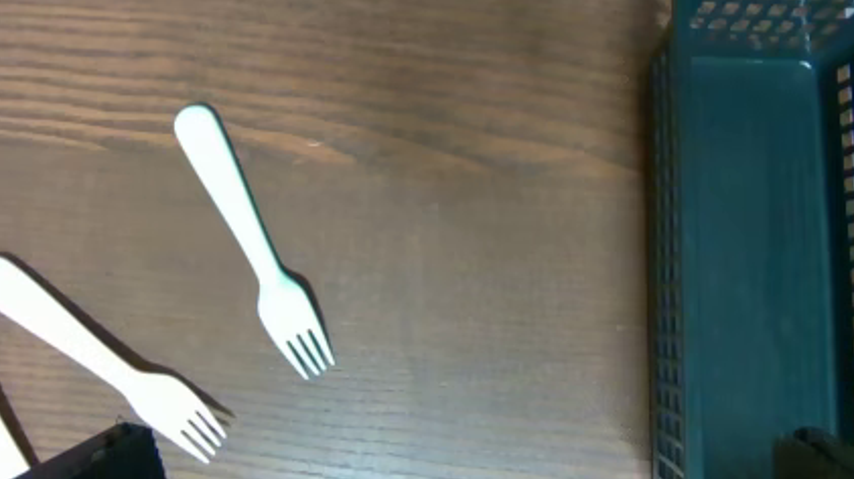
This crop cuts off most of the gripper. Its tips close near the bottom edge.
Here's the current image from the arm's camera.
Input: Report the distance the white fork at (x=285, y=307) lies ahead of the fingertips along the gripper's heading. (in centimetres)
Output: 22.0 centimetres
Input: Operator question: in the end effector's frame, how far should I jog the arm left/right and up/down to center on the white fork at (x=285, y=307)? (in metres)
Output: left 0.091 metres / down 0.117 metres
